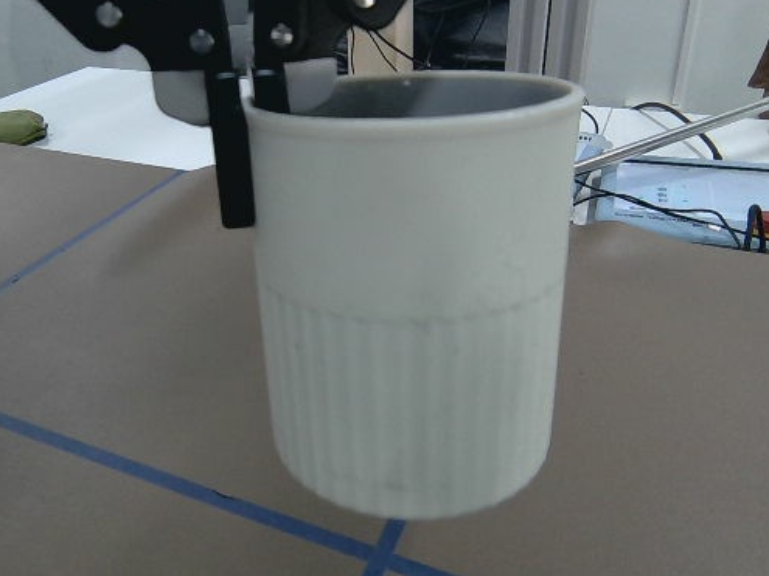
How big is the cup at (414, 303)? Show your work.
Real size ≈ 13.3 cm
Endpoints: (414, 73), (414, 517)
Size in the image = 517 - 73 = 444 px
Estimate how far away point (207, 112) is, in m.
0.180
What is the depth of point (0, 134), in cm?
122.8
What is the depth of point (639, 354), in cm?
49.2
